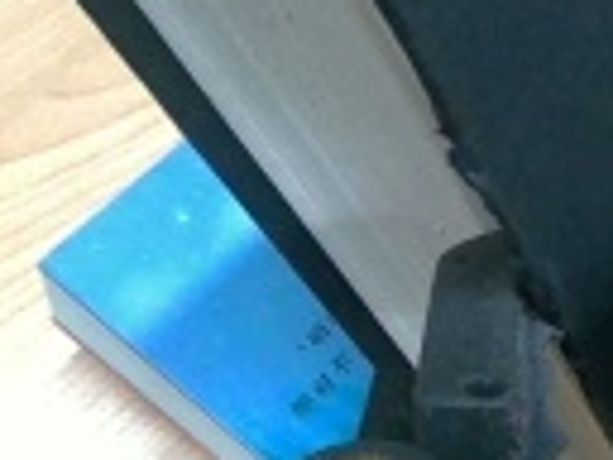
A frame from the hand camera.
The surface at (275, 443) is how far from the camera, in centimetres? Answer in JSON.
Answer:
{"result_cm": 20.1}
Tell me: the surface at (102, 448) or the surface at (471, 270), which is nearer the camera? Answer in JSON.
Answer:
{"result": "surface at (471, 270)"}
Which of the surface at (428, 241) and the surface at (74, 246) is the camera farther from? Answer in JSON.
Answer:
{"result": "surface at (74, 246)"}
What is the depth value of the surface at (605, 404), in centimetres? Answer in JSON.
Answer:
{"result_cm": 9.1}
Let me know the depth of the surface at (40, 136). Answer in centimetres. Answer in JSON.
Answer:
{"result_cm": 26.6}
